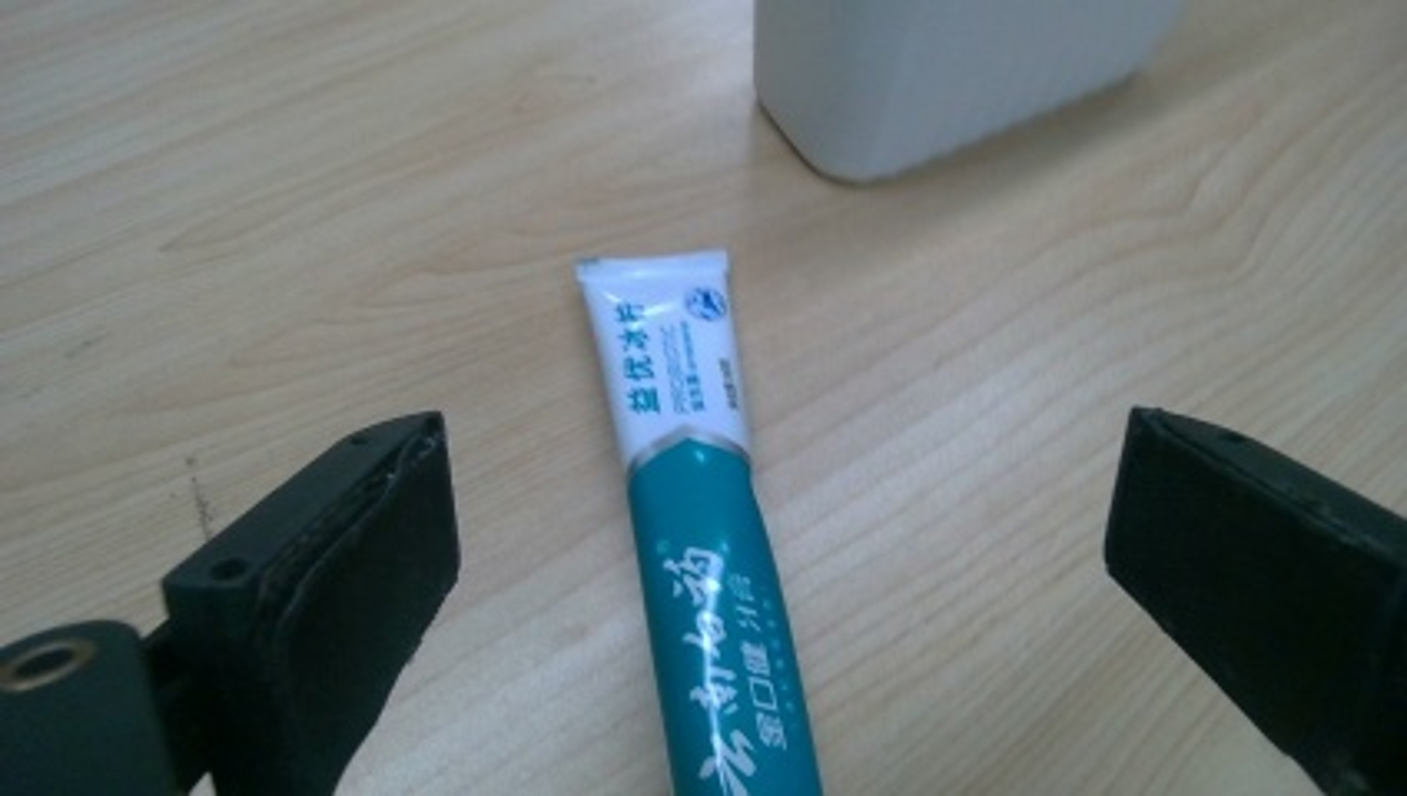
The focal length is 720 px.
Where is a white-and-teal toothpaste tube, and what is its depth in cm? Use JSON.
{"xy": [658, 300], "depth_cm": 20.8}
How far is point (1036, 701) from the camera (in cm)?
17.2
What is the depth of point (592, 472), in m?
0.199
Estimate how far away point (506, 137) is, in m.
0.255
